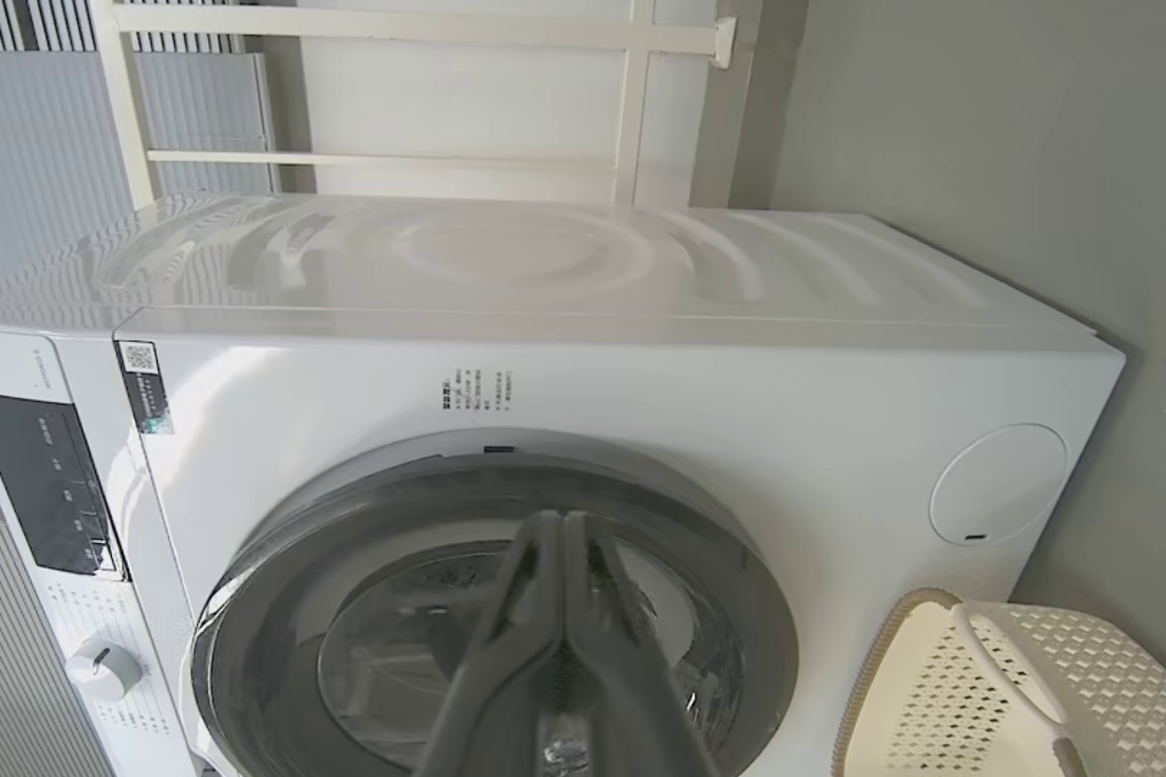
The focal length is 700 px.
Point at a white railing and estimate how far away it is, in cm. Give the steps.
Pixel: (635, 36)
Endpoints: (101, 54), (730, 54)
Size in pixels = 730 - 101 = 629 px
Physical size ~ 91.3 cm
Depth = focal length * physical size / size in pixels = 700 * 91.3 / 629 = 101.6 cm
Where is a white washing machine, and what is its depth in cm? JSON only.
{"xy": [290, 385], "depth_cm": 44.0}
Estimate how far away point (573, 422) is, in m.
0.465
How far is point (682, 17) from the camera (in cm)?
112.5
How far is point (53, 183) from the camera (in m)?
1.146
